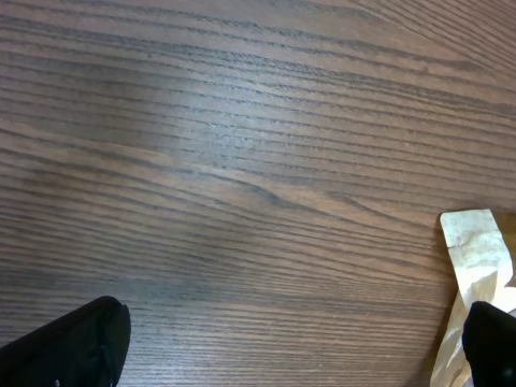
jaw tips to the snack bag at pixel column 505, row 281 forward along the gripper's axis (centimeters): 13
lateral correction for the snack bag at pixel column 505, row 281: right
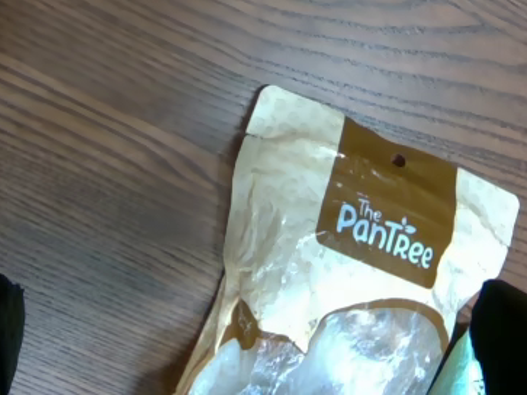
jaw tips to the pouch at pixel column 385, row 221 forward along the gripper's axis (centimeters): 11
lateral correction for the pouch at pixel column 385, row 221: right
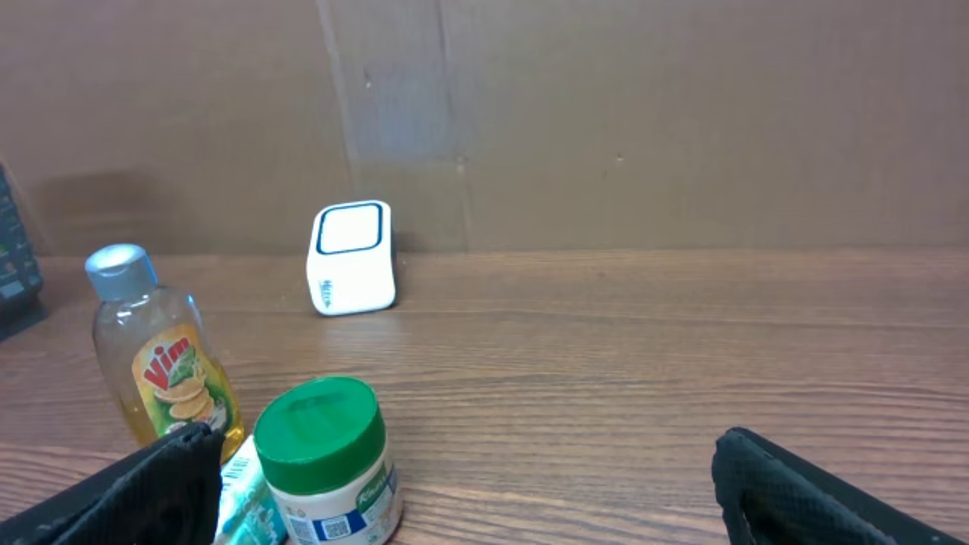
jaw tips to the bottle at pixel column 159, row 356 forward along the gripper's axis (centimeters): 18
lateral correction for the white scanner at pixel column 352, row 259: left
